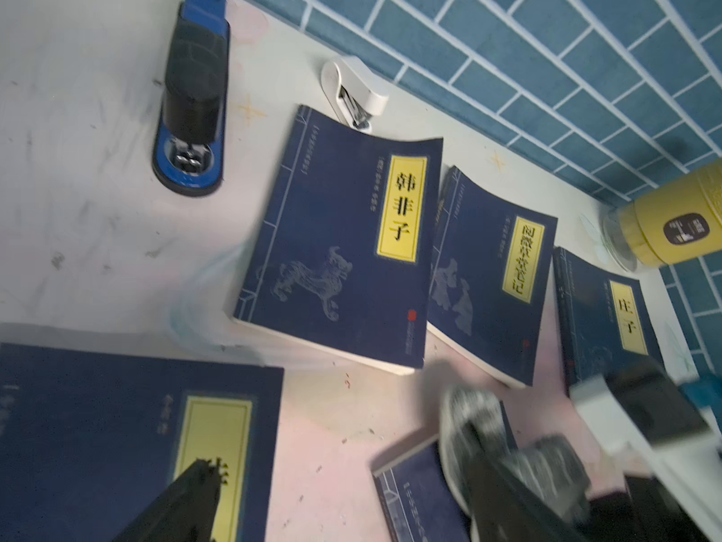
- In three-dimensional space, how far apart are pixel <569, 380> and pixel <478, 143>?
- 278 millimeters
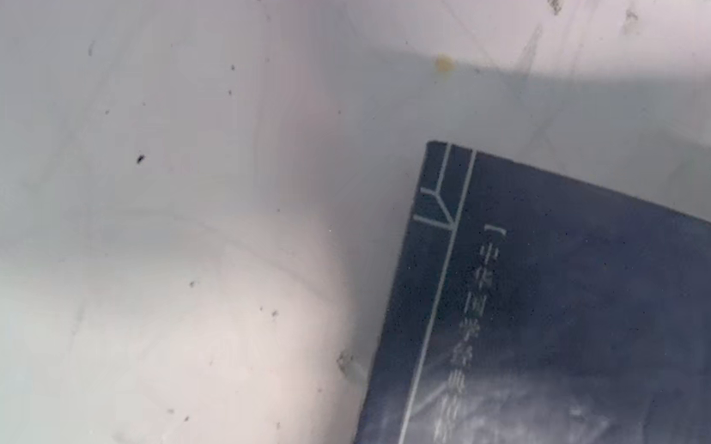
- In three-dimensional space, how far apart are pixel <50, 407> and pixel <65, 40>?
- 79 millimeters
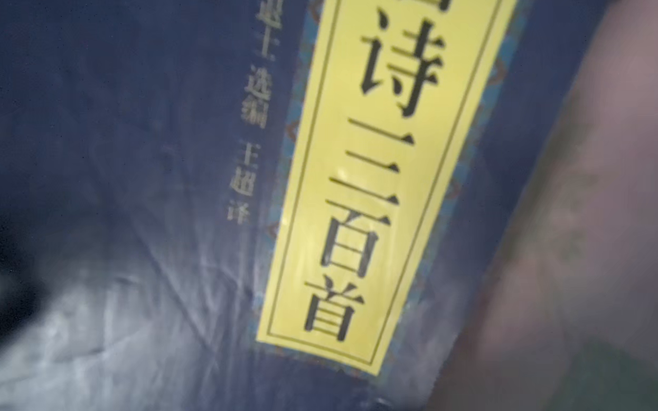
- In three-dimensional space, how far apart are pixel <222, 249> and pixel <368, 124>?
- 37 millimeters
